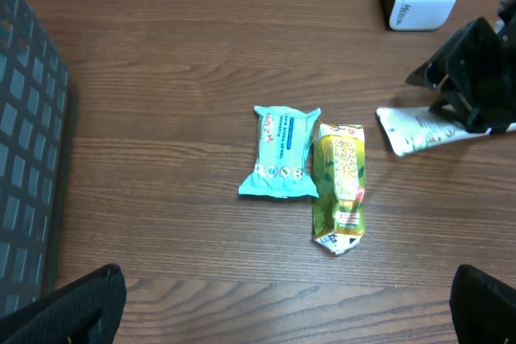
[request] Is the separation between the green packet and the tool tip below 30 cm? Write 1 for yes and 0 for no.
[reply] 1
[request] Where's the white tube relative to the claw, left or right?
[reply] Relative to the end effector, the white tube falls on the right.
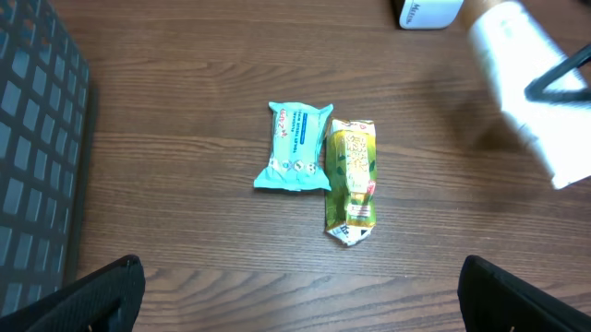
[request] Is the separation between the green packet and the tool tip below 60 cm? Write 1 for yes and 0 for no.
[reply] 1
